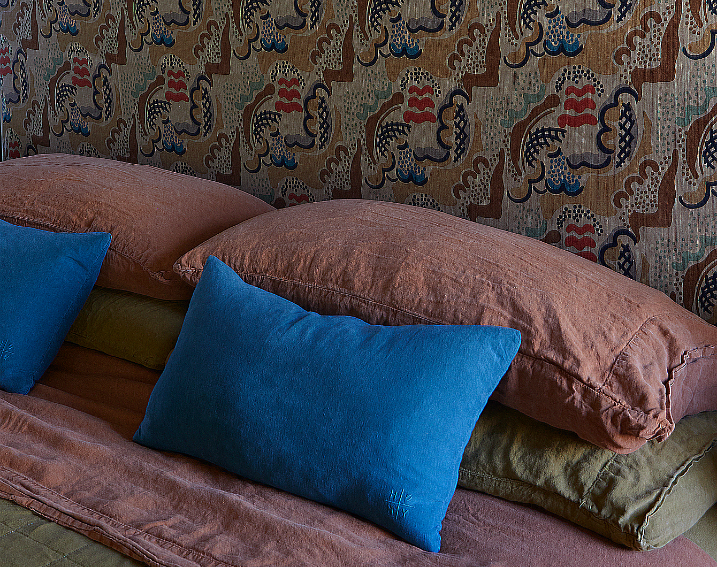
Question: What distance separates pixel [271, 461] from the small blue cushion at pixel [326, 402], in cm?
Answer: Roughly 11.6 centimeters.

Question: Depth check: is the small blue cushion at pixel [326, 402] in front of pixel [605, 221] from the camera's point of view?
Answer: Yes.

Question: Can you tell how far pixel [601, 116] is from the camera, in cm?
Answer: 165.2 centimeters, roughly.

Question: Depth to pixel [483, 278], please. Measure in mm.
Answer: I'd estimate 1409 millimeters.

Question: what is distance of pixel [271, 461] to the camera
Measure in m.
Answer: I'd say 1.320 meters.

